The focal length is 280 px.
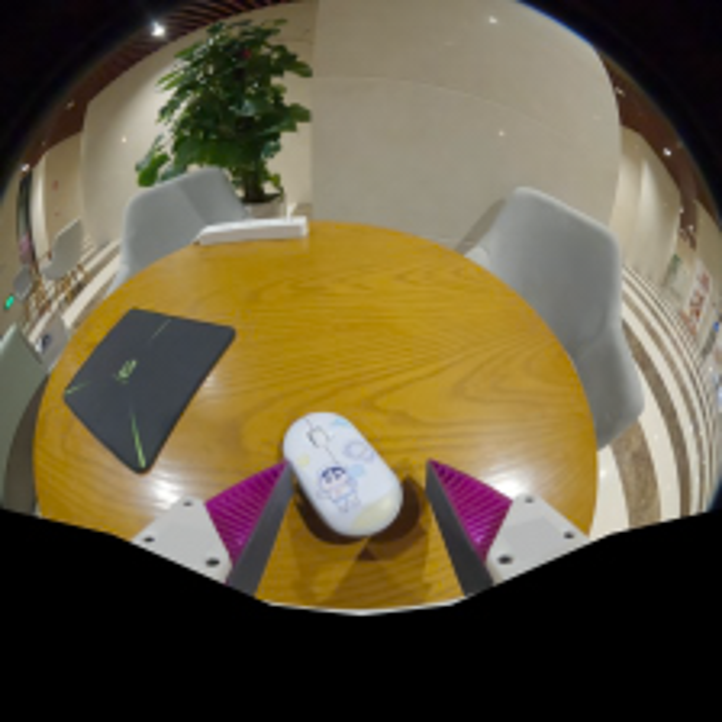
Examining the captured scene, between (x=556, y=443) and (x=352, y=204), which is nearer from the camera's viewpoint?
(x=556, y=443)

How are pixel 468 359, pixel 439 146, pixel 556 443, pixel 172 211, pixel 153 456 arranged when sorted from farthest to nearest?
pixel 172 211
pixel 439 146
pixel 468 359
pixel 556 443
pixel 153 456

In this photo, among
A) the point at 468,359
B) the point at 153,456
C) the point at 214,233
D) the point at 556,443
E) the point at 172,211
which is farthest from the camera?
the point at 172,211

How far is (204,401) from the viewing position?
239 millimetres

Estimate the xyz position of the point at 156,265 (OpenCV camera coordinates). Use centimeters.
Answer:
(-42.9, -19.7, 44.6)

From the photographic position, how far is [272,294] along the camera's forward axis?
1.181ft

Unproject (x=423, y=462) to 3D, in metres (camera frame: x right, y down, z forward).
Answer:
(0.049, 0.081, 0.209)

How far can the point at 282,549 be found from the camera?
157mm

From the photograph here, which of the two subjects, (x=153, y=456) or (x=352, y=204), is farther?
(x=352, y=204)

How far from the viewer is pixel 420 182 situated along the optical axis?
0.829 meters

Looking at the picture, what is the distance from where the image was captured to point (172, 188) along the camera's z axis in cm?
78.0

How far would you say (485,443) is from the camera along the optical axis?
220 mm

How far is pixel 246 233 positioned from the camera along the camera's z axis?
1.599 ft

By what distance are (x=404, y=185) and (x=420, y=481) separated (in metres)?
0.955

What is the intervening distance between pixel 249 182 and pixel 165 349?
5.356 ft

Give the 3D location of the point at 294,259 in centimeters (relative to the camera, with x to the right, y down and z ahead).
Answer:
(-10.9, -16.4, 43.2)

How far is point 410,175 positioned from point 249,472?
3.232ft

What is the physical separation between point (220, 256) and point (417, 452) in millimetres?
469

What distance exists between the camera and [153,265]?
0.448m

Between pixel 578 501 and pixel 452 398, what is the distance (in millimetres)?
169

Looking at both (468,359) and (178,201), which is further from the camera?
(178,201)

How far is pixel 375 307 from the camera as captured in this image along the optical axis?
343mm

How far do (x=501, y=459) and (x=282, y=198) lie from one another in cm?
196.9
